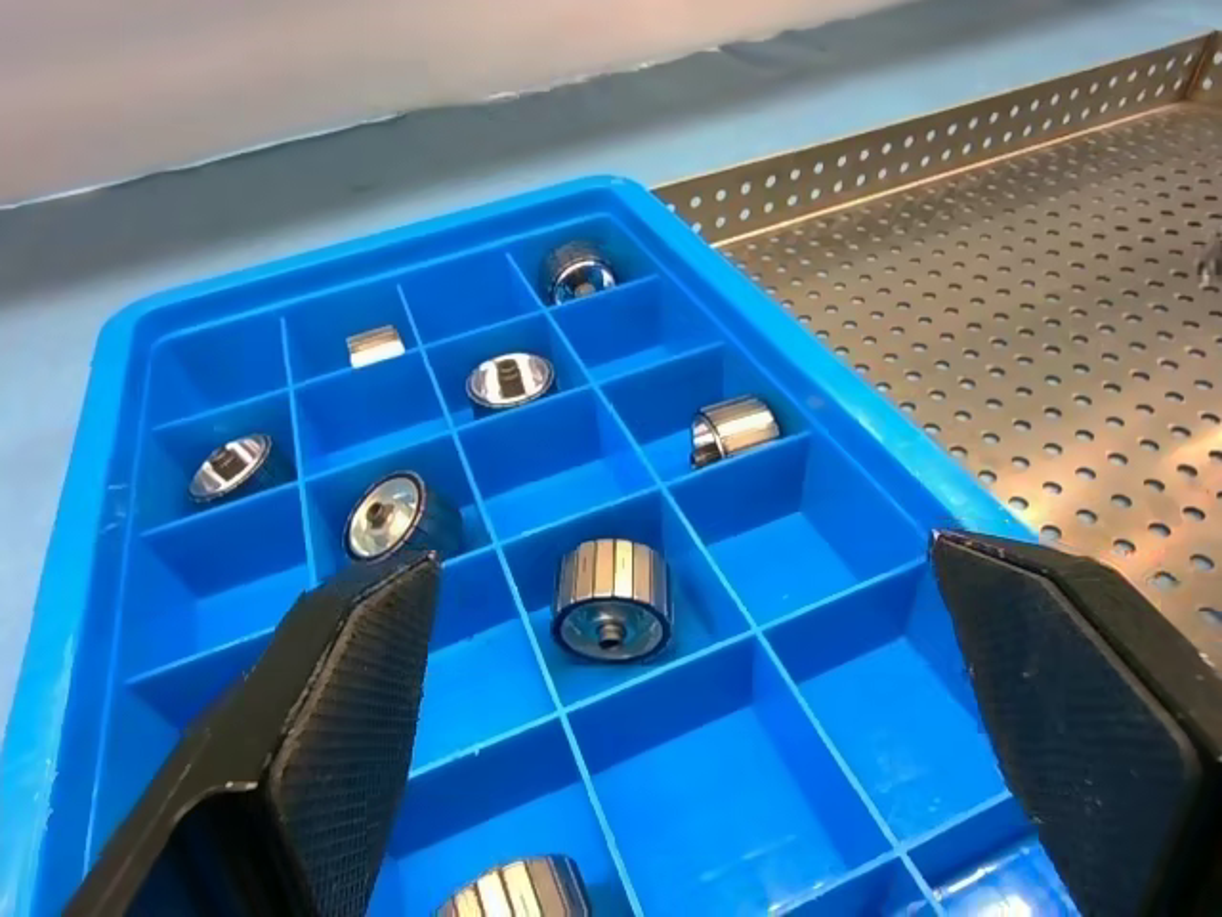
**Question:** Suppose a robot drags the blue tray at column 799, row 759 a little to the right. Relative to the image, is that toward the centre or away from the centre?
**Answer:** Away from the centre

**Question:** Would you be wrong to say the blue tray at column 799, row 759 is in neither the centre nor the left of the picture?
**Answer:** No

